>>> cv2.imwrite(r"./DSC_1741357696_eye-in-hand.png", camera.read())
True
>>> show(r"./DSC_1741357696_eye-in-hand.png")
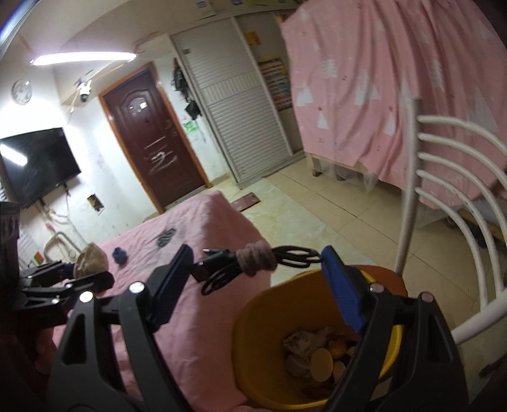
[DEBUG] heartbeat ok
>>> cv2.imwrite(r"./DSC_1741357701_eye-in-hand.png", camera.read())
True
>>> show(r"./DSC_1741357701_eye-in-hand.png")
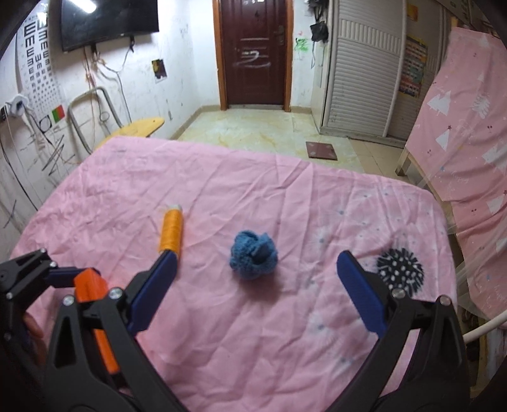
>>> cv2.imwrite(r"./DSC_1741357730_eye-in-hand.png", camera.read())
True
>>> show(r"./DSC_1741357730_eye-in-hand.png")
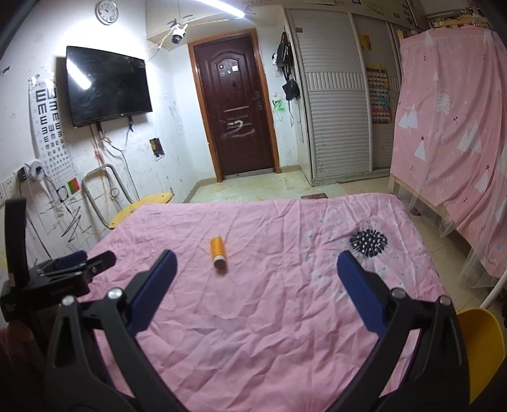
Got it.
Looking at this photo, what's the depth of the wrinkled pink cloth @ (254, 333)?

5.7 inches

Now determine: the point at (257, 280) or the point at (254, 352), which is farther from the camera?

The point at (257, 280)

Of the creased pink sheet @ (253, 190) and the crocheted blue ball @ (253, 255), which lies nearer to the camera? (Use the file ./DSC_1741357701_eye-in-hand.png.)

The crocheted blue ball

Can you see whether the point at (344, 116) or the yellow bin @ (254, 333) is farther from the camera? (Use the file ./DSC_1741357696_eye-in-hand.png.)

The point at (344, 116)

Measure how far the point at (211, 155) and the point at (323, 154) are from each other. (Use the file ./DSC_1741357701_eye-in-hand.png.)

61.1 inches

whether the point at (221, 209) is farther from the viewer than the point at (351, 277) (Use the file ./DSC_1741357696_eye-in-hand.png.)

Yes

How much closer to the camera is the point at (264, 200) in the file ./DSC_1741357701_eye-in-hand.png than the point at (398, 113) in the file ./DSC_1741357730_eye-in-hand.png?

40.5 inches

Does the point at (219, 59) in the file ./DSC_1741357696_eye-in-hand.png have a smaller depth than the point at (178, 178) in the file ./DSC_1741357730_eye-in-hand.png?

Yes

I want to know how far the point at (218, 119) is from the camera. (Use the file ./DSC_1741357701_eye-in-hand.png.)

85.4 inches

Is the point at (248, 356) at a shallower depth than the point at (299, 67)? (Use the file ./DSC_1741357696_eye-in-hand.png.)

Yes

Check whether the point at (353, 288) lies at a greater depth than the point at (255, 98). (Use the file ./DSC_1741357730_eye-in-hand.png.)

No

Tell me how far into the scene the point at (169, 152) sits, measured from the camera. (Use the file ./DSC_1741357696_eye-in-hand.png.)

97.2 inches

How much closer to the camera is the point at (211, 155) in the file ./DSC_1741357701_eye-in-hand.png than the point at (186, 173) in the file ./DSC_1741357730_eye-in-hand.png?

84.8 inches

